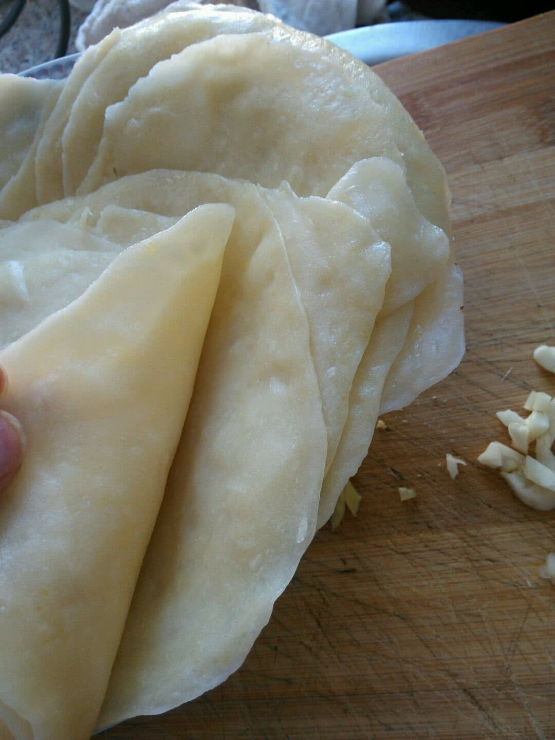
Prompt: How far does the camera sit from the thin flatbread located at (x=227, y=470)? [cm] No need to be exact. Answer in a sentence.
Response: The camera depth at the thin flatbread located at (x=227, y=470) is 21 cm.

